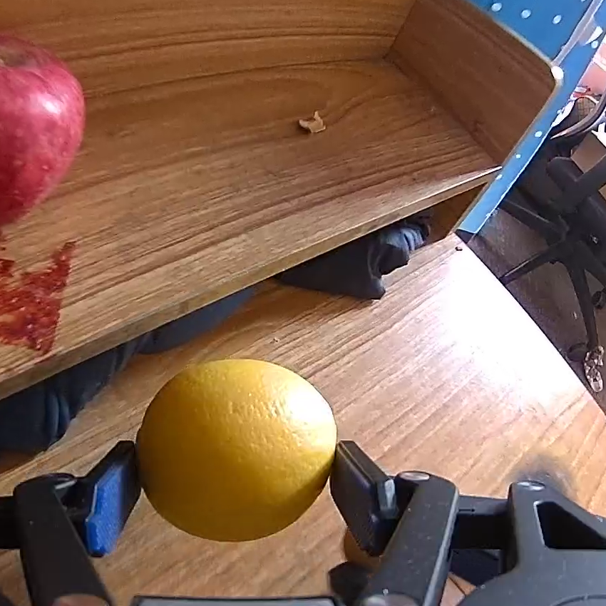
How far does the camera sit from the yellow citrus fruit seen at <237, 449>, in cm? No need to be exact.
~13 centimeters
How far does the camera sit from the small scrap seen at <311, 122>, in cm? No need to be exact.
~23 centimeters
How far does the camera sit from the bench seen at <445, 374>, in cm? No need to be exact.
~26 centimeters
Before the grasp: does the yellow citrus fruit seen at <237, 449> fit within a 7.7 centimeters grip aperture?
yes
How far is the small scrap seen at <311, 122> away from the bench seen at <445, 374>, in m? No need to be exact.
~0.15 meters
